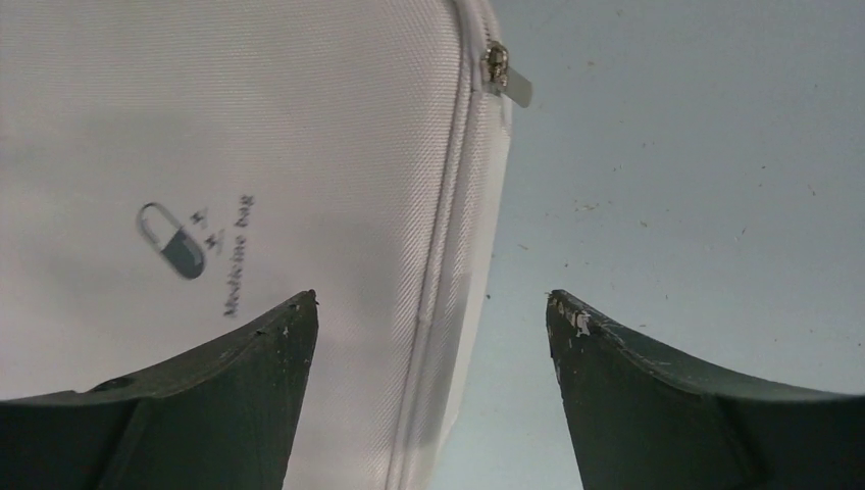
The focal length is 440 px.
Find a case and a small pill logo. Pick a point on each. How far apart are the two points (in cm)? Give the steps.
Case: at (253, 155), depth ≈ 17.9 cm
Small pill logo: at (160, 229), depth ≈ 19.5 cm
Gap across the image ≈ 5.7 cm
Depth gap = 19.5 - 17.9 = 1.6 cm
Total distance = √(gap across the image² + depth gap²) = √(5.7² + 1.6²) = 5.9 cm
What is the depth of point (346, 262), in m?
0.173
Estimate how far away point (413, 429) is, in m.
0.176
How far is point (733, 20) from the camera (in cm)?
21.1
